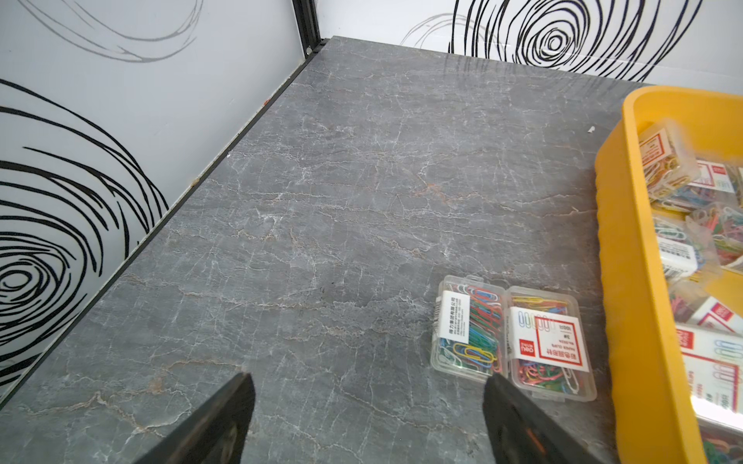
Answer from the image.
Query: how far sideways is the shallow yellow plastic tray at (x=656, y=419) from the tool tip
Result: right: 155 millimeters
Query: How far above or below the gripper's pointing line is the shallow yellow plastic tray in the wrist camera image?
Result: down: 58 millimeters
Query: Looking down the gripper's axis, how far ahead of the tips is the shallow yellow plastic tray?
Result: approx. 20 millimeters
